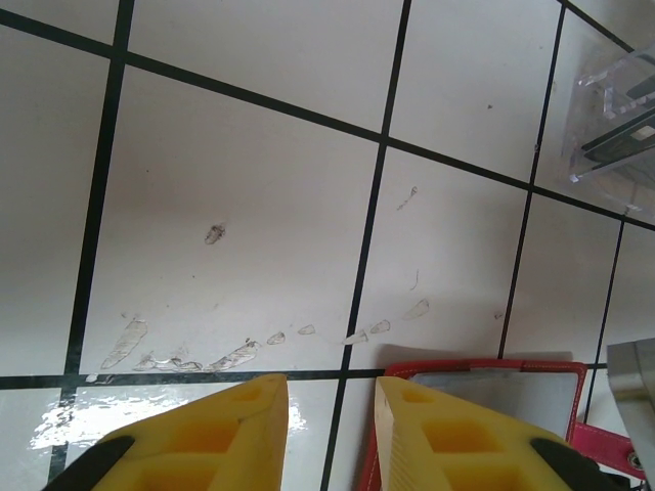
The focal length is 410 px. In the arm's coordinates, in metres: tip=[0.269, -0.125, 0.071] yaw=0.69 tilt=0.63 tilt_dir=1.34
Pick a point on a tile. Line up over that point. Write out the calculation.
Tile: at (235, 353)
Going straight down, the gripper lands at: (244, 327)
Offset right in the image ≈ -0.004 m
Offset up in the image ≈ -0.010 m
Image right, in the arm's axes = (cos(yaw), sin(yaw)) = (cos(0.69), sin(0.69)) = (0.771, 0.637)
Image up, in the arm's axes = (-sin(yaw), cos(yaw)) = (-0.637, 0.771)
Move = offset right × image right + offset up × image up = -0.004 × (0.771, 0.637) + (-0.010) × (-0.637, 0.771) = (0.003, -0.010) m
New position = tip + move = (0.269, -0.125) + (0.003, -0.010) = (0.272, -0.135) m
Length of the move = √(0.003² + (-0.010)²) = 0.010 m
Lined up before the move (within 0.02 m)? 0.010 < 0.02, so yes
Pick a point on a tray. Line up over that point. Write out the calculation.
Tray: at (614, 113)
Going straight down, the gripper lands at: (244, 327)
Offset right in the image ≈ 0.192 m
Offset up in the image ≈ 0.093 m
Image right, in the arm's axes = (cos(yaw), sin(yaw)) = (cos(0.69), sin(0.69)) = (0.771, 0.637)
Image up, in the arm's axes = (-sin(yaw), cos(yaw)) = (-0.637, 0.771)
Move = offset right × image right + offset up × image up = 0.192 × (0.771, 0.637) + 0.093 × (-0.637, 0.771) = (0.089, 0.194) m
New position = tip + move = (0.269, -0.125) + (0.089, 0.194) = (0.358, 0.069) m
Length of the move = √(0.089² + 0.194²) = 0.213 m
Lined up before the move (within 0.02 m)? 0.213 ≥ 0.02, so no
